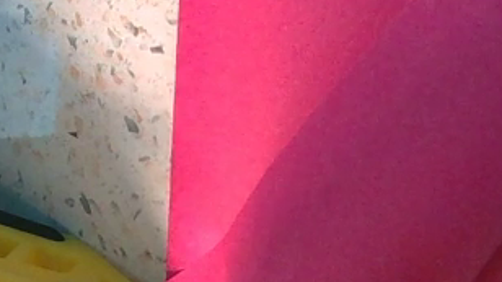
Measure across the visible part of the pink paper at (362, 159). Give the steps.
Physical size ≈ 3.5 cm
Opposite edges: (286, 104), (492, 253)
Size in pixels = √((492 − 286)² + (253 − 104)²) = 254 px
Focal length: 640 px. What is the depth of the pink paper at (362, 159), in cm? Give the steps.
Distance = focal length × physical size / size in pixels = 640 × 3.5 / 254 = 8.8 cm
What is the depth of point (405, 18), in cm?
8.1
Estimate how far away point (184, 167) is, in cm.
11.6
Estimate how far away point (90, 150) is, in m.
0.140
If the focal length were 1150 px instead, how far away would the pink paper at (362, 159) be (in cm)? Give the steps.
Distance = focal length × physical size / size in pixels = 1150 × 3.5 / 254 = 15.8 cm
